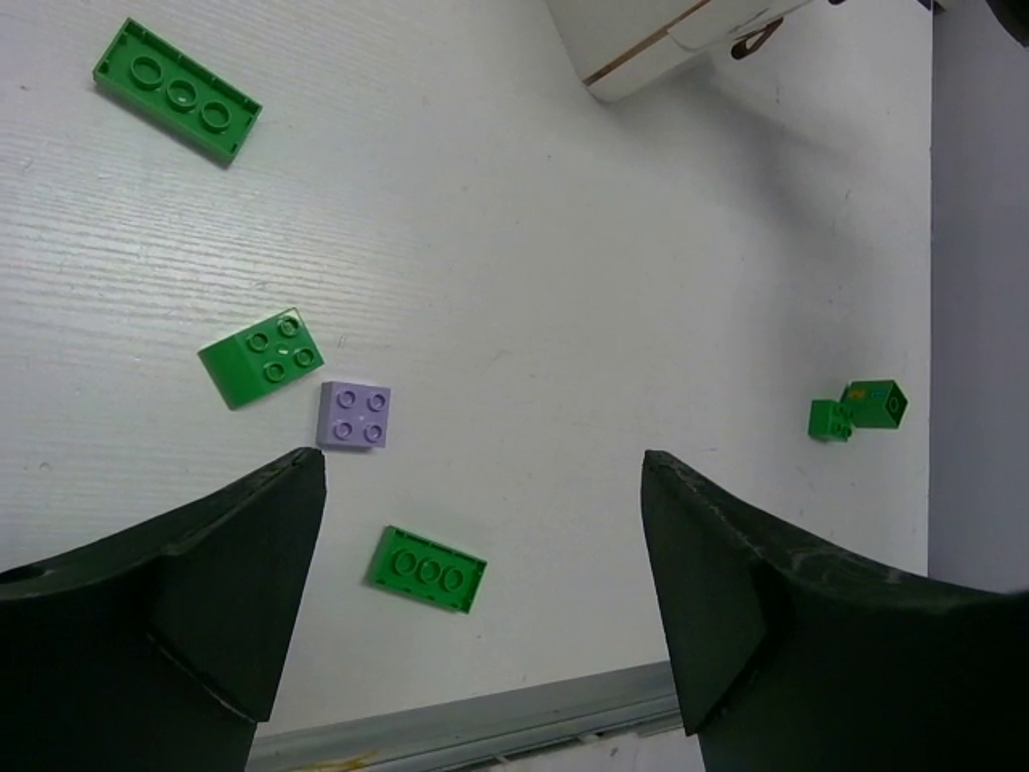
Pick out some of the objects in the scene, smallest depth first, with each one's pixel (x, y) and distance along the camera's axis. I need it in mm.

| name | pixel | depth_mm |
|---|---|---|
| green toy brick | [142, 69] | 284 |
| green toy brick | [253, 362] | 296 |
| purple toy brick | [349, 415] | 319 |
| green toy brick | [412, 565] | 345 |
| green toy brick | [828, 420] | 546 |
| green toy brick | [873, 404] | 553 |

